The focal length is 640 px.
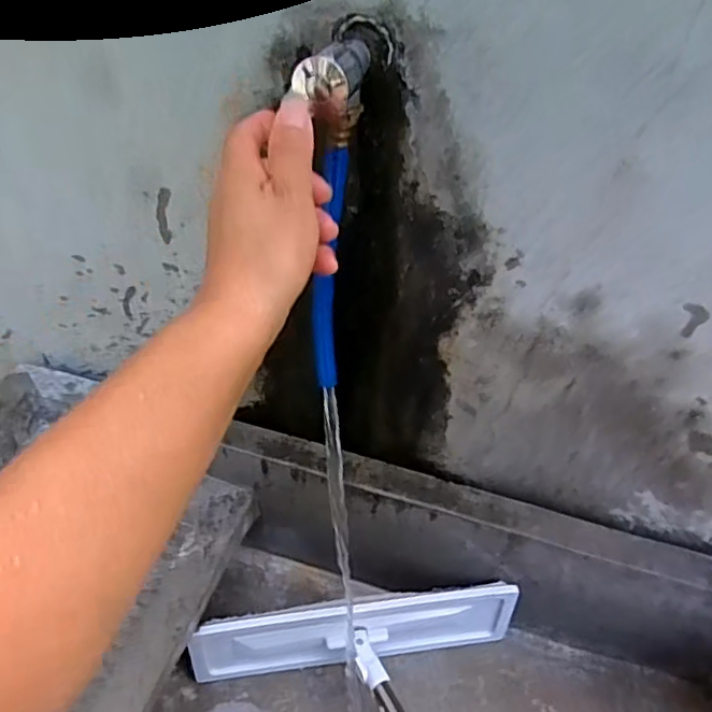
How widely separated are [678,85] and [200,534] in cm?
55.9

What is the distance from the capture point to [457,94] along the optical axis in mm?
403

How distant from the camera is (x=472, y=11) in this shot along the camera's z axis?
0.37 metres

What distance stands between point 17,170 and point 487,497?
52.2 cm

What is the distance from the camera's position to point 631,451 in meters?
0.57

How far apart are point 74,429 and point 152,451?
31 mm

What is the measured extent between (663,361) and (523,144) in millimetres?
210

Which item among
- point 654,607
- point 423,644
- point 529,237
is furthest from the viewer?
point 423,644

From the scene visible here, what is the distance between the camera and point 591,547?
0.61 m

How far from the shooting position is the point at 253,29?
1.357 feet

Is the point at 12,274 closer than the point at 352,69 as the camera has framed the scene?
No

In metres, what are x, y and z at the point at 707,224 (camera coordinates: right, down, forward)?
(0.231, -0.087, 0.419)

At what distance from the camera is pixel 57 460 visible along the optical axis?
249 mm

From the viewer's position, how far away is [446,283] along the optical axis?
50.7 centimetres

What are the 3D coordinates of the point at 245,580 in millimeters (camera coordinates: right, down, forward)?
(-130, 265, 755)

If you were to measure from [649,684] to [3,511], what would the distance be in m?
0.71

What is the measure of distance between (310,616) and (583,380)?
37.3 centimetres

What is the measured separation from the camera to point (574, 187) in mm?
424

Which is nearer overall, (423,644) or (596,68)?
(596,68)

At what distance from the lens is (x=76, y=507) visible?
9.54 inches

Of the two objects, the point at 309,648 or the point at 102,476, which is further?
the point at 309,648

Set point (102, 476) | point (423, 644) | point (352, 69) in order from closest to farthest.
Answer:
point (102, 476)
point (352, 69)
point (423, 644)

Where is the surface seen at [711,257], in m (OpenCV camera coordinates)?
(0.242, -0.067, 0.434)
